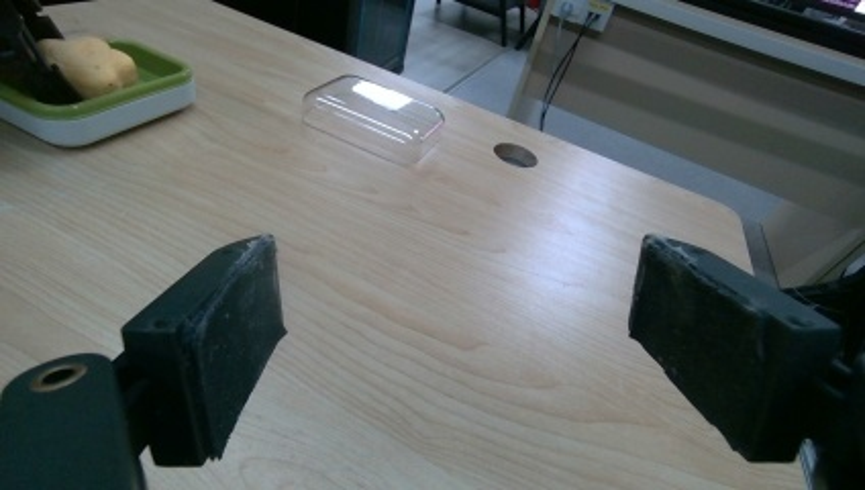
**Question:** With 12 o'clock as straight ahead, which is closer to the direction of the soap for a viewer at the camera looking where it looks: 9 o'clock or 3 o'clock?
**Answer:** 9 o'clock

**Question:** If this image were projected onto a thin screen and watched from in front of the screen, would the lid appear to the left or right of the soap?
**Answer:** right

